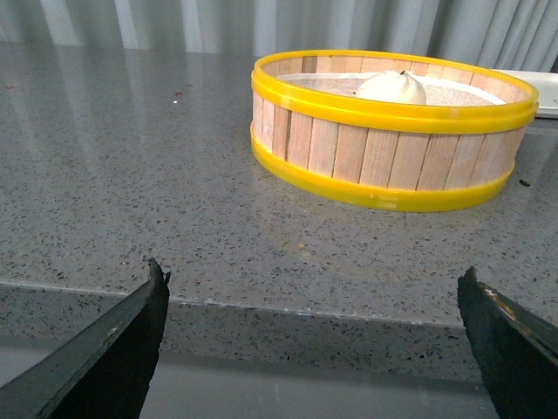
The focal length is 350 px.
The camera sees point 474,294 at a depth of 92 millimeters.
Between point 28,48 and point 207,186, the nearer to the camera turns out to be point 207,186.
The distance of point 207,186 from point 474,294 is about 185 millimeters.
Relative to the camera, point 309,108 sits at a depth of 210 millimeters.
